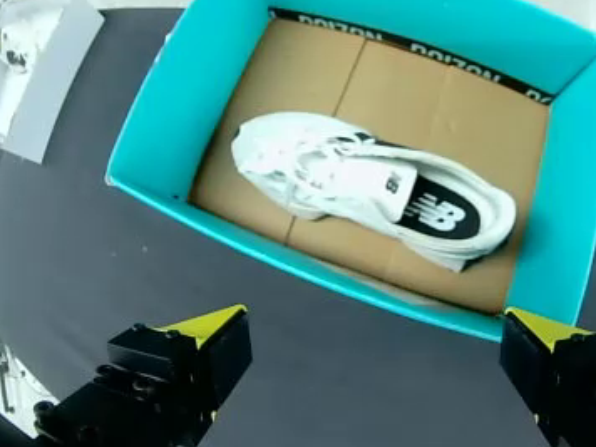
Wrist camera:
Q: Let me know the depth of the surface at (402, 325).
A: 36.8 cm
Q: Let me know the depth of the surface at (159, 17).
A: 49.2 cm
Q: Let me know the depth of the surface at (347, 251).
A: 38.2 cm
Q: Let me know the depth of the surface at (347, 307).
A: 38.3 cm
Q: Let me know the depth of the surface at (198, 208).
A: 42.0 cm
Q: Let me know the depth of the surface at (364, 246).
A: 37.9 cm
